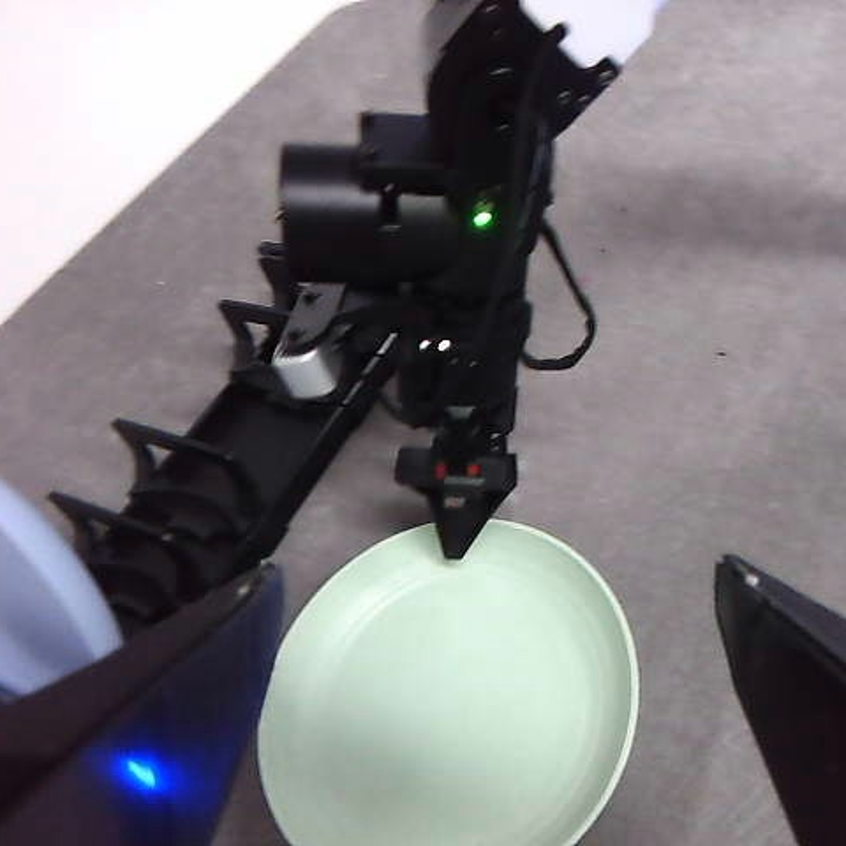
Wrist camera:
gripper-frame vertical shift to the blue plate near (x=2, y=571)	Down 15.6 centimeters
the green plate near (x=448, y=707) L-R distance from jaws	Left 2.8 centimeters
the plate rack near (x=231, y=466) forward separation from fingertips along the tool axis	33.3 centimeters
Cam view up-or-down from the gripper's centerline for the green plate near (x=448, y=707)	Down
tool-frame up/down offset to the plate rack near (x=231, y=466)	Down 12.3 centimeters
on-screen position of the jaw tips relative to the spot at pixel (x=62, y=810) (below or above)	Above
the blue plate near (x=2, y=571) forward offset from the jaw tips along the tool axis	26.6 centimeters
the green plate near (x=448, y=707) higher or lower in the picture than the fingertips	Lower
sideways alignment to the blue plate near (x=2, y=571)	Left 27.0 centimeters
